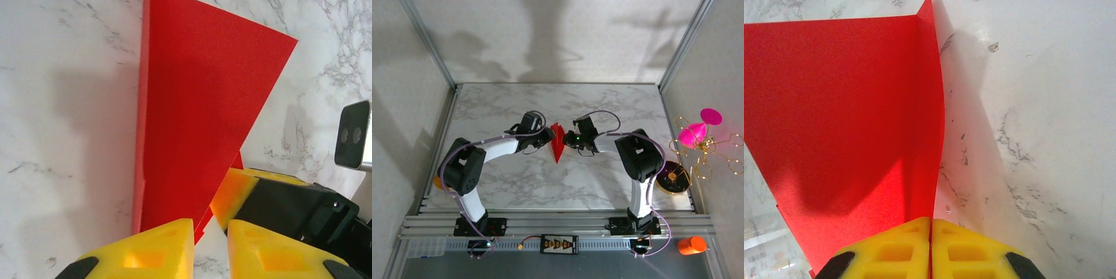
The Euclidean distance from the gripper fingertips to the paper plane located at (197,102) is six centimetres.
